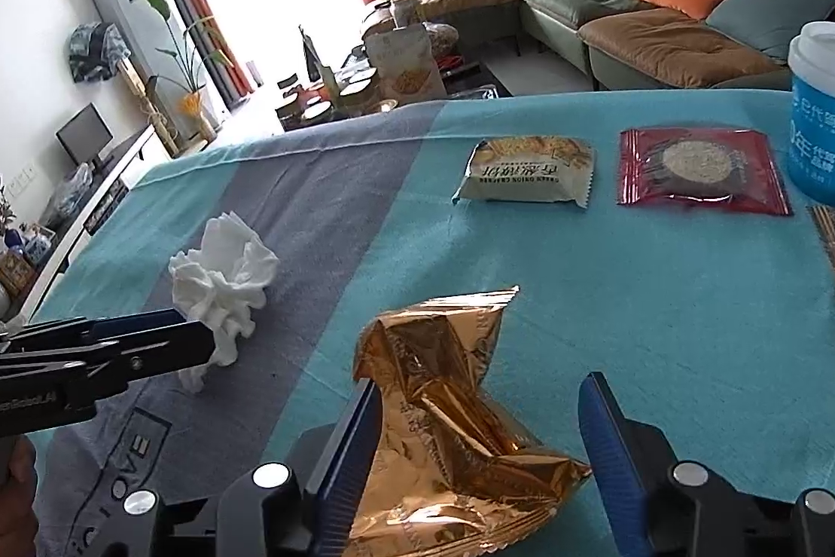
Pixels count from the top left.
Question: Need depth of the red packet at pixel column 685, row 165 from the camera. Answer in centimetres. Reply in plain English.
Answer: By my estimate, the red packet at pixel column 685, row 165 is 20.5 centimeters from the camera.

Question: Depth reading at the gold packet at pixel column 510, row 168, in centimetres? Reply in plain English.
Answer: The gold packet at pixel column 510, row 168 has a depth from the camera of 22.2 centimeters.

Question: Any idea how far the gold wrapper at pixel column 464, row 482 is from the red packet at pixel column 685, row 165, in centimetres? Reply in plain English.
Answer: The straight-line distance between the gold wrapper at pixel column 464, row 482 and the red packet at pixel column 685, row 165 is 17.5 centimeters.

